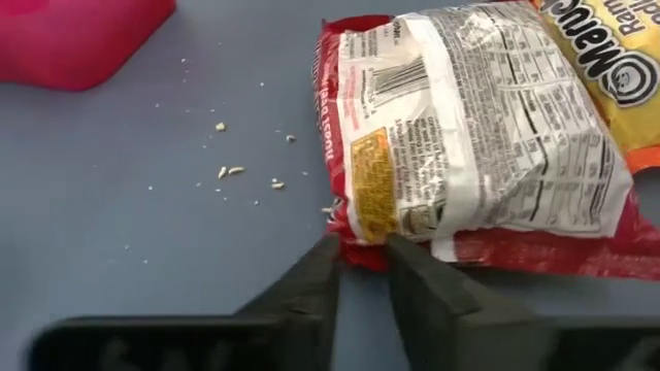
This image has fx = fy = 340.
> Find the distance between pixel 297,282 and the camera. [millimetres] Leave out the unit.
70
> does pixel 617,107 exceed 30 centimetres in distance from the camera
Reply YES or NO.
NO
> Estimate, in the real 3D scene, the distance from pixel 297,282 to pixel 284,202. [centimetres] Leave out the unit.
7.6
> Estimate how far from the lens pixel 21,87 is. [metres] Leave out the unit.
0.192
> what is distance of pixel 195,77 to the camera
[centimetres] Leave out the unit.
19.3
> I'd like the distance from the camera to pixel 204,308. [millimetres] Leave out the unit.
119
